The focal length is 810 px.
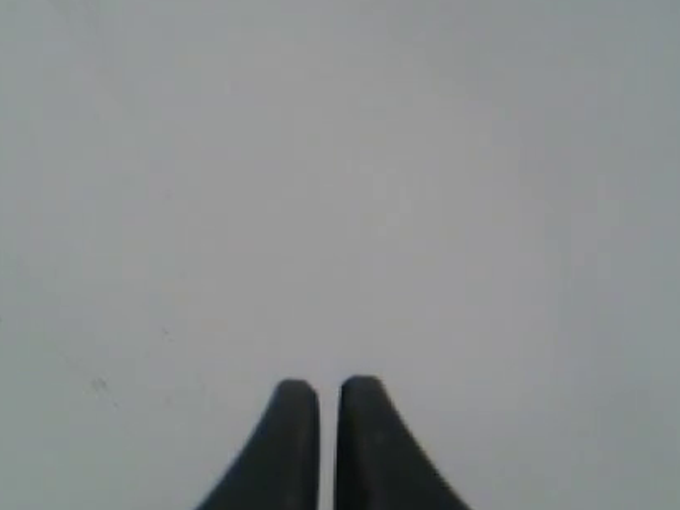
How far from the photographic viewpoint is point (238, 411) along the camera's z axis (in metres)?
0.694

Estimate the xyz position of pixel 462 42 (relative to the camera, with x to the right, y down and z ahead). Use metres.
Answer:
(0.090, -0.156, 0.592)

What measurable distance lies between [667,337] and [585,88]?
0.203 m

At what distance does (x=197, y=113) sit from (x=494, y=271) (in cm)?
26.1

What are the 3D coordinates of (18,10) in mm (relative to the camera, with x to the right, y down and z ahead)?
(-247, -188, 619)

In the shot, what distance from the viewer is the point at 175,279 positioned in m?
0.664

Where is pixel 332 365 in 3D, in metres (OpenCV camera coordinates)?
(-0.006, 0.091, 0.672)

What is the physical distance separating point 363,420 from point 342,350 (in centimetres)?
56.5

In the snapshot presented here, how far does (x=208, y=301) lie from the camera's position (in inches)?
26.27

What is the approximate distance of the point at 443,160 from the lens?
2.019ft

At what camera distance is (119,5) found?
24.00 inches

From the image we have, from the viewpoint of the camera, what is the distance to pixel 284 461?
0.302 ft

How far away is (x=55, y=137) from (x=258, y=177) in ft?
0.543

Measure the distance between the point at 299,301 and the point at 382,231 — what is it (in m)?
0.089

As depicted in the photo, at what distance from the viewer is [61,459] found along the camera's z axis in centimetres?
72.8

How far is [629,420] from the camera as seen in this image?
0.657 metres

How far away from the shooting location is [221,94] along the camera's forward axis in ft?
2.030

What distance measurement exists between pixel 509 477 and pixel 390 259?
209 mm
